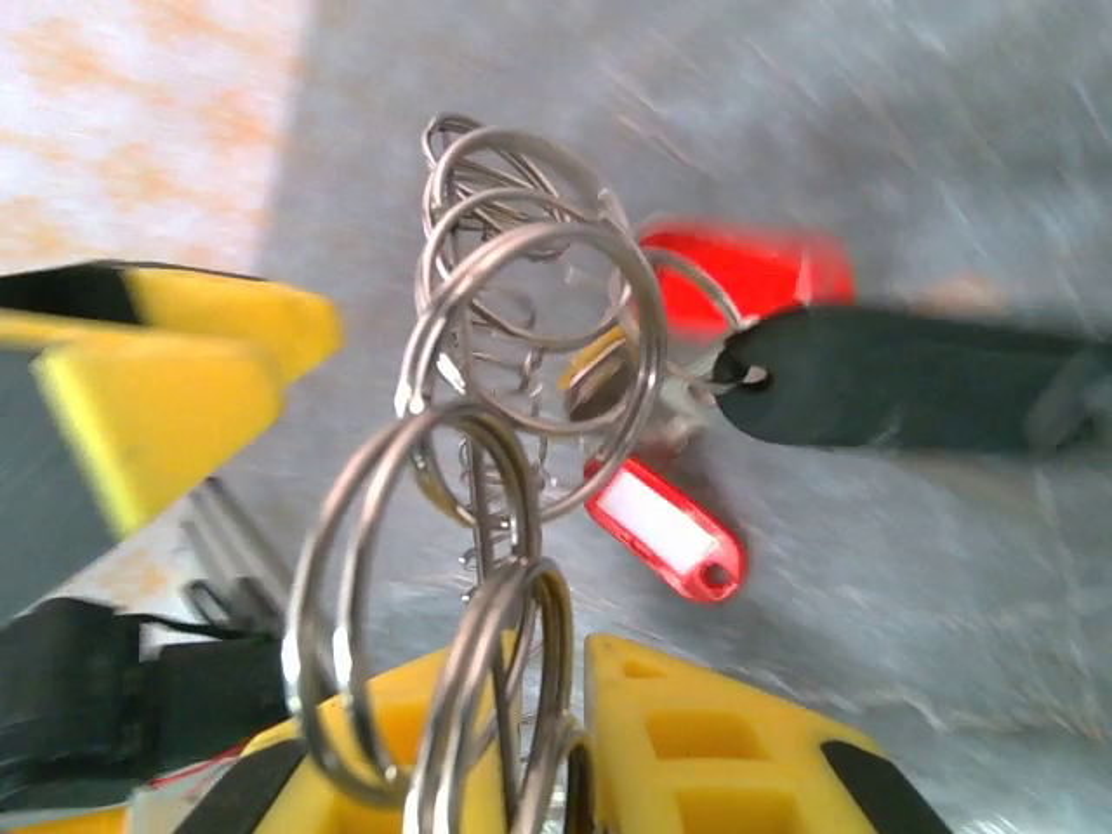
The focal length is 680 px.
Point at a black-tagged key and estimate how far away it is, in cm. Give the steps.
Position in the image: (893, 383)
Edges: (909, 448), (915, 314)
Span in the image = sqrt((915 - 909)^2 + (448 - 314)^2) = 134 px
Physical span ≈ 2.7 cm
Distance from the camera = focal length * physical span / span in the image = 680 * 2.7 / 134 = 13.7 cm
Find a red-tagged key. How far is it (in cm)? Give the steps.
Position in the image: (638, 508)
Edges: (647, 562), (697, 504)
Span in the image = sqrt((697 - 647)^2 + (562 - 504)^2) = 77 px
Physical span ≈ 2.1 cm
Distance from the camera = focal length * physical span / span in the image = 680 * 2.1 / 77 = 18.5 cm
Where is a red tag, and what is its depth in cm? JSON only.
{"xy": [770, 270], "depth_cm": 17.7}
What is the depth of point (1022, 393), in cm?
12.7
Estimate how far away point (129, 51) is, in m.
0.549
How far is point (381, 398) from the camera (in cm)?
34.8
